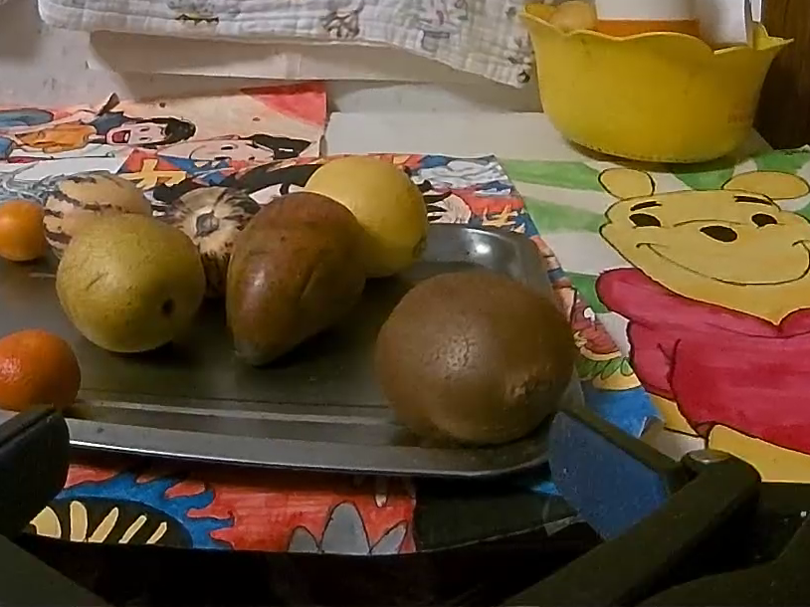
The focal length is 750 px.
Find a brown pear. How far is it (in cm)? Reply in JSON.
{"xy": [295, 276], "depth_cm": 27.2}
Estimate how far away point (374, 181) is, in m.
0.331
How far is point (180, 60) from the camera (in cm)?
65.3
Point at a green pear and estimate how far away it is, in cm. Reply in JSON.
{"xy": [130, 282], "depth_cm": 26.3}
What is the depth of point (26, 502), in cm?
10.6
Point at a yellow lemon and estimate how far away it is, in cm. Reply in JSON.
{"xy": [370, 200], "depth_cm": 32.5}
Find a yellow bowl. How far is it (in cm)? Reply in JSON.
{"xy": [648, 90], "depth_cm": 45.5}
